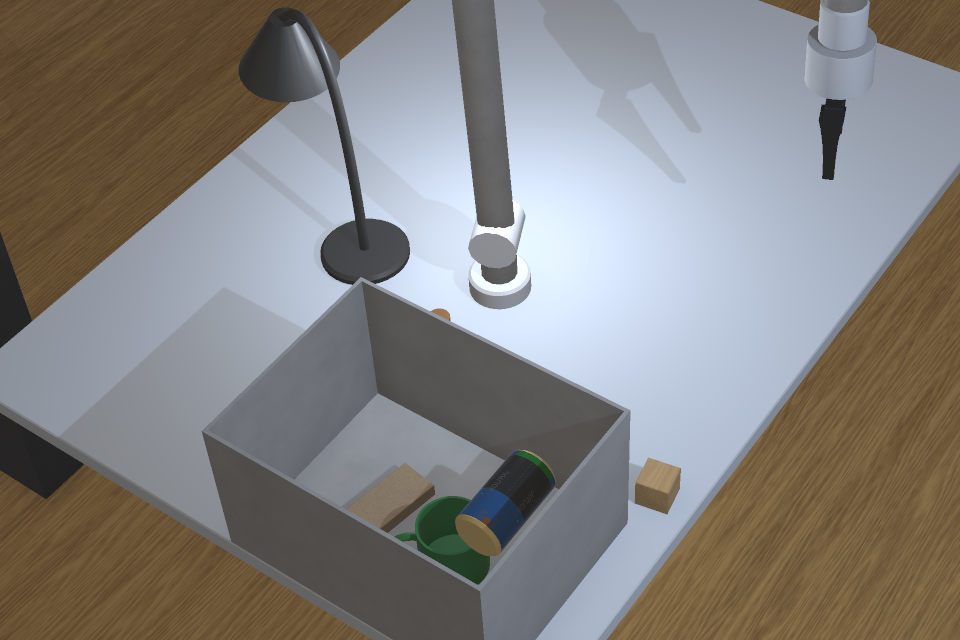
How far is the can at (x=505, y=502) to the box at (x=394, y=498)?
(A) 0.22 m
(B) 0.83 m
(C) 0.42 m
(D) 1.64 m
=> (A) 0.22 m
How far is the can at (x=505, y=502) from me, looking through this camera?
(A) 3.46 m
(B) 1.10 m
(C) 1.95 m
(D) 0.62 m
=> (C) 1.95 m
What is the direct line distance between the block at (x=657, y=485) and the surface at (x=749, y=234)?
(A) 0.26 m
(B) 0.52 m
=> (B) 0.52 m
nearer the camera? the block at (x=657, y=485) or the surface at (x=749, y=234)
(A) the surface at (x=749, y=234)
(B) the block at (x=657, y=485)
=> (B) the block at (x=657, y=485)
